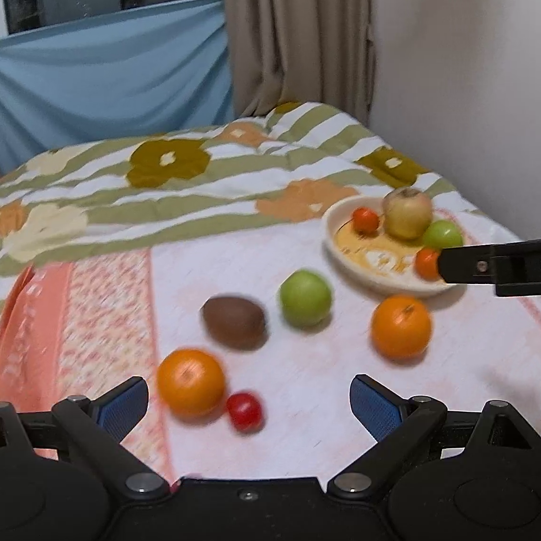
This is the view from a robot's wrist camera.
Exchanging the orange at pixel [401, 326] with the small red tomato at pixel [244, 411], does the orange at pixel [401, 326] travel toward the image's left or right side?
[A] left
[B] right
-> [A] left
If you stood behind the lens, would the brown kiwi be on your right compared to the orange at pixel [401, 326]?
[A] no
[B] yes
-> [A] no
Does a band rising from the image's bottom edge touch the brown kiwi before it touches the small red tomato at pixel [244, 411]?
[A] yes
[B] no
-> [B] no
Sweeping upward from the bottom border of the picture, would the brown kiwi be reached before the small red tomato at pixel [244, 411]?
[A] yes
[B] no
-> [B] no
